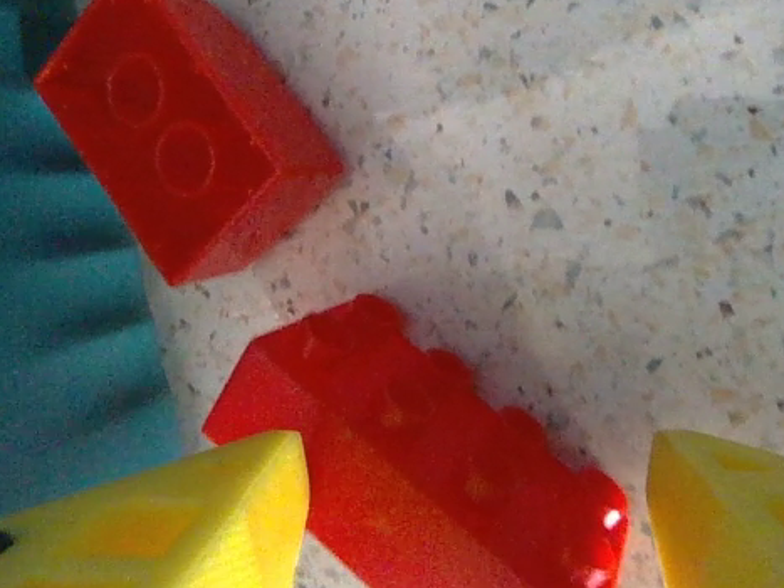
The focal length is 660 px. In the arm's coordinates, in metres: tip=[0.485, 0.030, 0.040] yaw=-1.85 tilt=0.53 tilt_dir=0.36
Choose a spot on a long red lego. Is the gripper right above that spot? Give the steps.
Long red lego: pixel (430, 456)
Spot straight below the gripper: (499, 434)
Error right in the image ≈ -0.008 m
Error up in the image ≈ -0.001 m
Image right, in the arm's axes = (cos(yaw), sin(yaw)) = (cos(-1.85), sin(-1.85)) = (-0.276, -0.961)
Image up, in the arm's axes = (-sin(yaw), cos(yaw)) = (0.961, -0.276)
Move = error right × image right + error up × image up = -0.008 × (-0.276, -0.961) + (-0.001) × (0.961, -0.276) = (0.001, 0.008) m
Goal = tip + move = (0.485, 0.030) + (0.001, 0.008) = (0.486, 0.038) m
Distance to move = √(0.001² + 0.008²) = 0.008 m
Lined up (within 0.02 m)? 0.008 < 0.02, so yes
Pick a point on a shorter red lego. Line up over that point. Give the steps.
Shorter red lego: pixel (187, 143)
Spot straight below the gripper: (499, 434)
Error right in the image ≈ -0.051 m
Error up in the image ≈ 0.048 m
Image right, in the arm's axes = (cos(yaw), sin(yaw)) = (cos(-1.85), sin(-1.85)) = (-0.276, -0.961)
Image up, in the arm's axes = (-sin(yaw), cos(yaw)) = (0.961, -0.276)
Move = error right × image right + error up × image up = -0.051 × (-0.276, -0.961) + 0.048 × (0.961, -0.276) = (0.060, 0.036) m
Goal = tip + move = (0.485, 0.030) + (0.060, 0.036) = (0.545, 0.066) m
Distance to move = √(0.060² + 0.036²) = 0.070 m
Lined up before the move (within 0.02 m)? 0.070 ≥ 0.02, so no
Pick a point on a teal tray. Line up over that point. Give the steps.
Teal tray: pixel (2, 227)
Spot straight below the gripper: (499, 434)
Error right in the image ≈ -0.077 m
Error up in the image ≈ 0.034 m
Image right, in the arm's axes = (cos(yaw), sin(yaw)) = (cos(-1.85), sin(-1.85)) = (-0.276, -0.961)
Image up, in the arm's axes = (-sin(yaw), cos(yaw)) = (0.961, -0.276)
Move = error right × image right + error up × image up = -0.077 × (-0.276, -0.961) + 0.034 × (0.961, -0.276) = (0.054, 0.065) m
Goal = tip + move = (0.485, 0.030) + (0.054, 0.065) = (0.539, 0.095) m
Distance to move = √(0.054² + 0.065²) = 0.085 m
Lined up before the move (within 0.02 m)? 0.085 ≥ 0.02, so no
